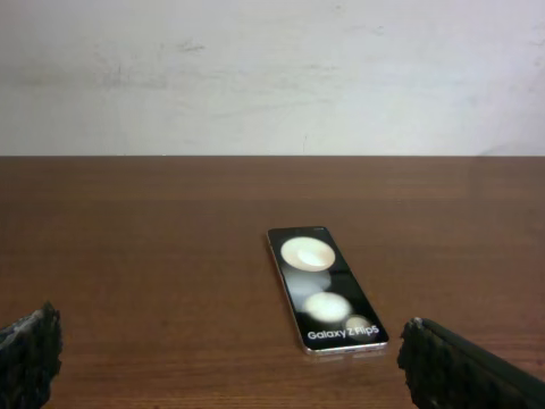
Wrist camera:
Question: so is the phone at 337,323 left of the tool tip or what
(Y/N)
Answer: N

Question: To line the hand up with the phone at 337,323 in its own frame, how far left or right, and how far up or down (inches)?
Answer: right 3.3 in, then down 6.1 in

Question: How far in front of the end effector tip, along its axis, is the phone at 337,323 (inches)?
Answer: 6.6 in

